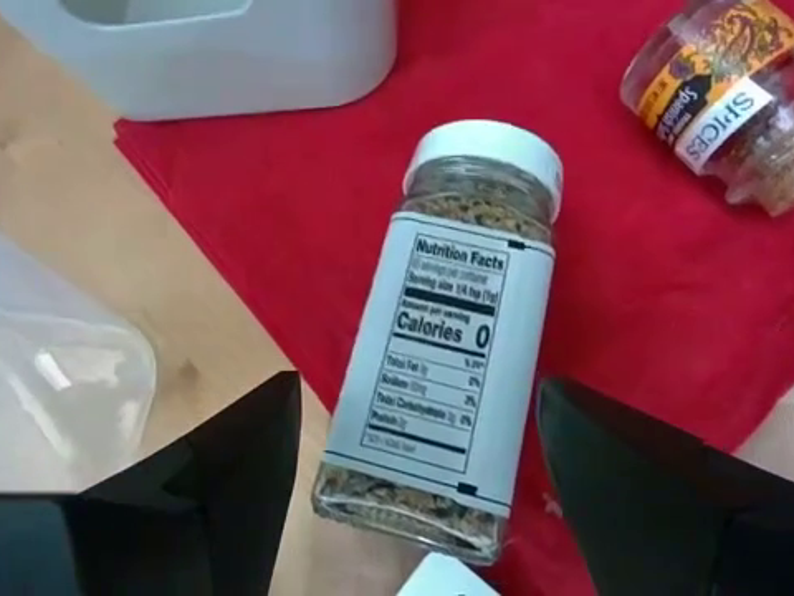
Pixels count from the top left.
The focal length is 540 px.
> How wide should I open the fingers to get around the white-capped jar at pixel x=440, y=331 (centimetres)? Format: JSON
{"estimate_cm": 4.1}
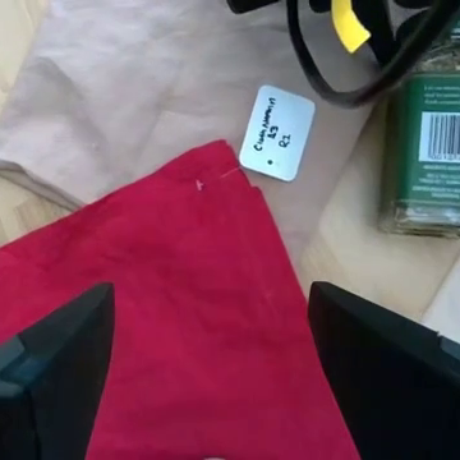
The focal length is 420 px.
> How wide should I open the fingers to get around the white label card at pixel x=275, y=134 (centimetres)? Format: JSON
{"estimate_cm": 3.7}
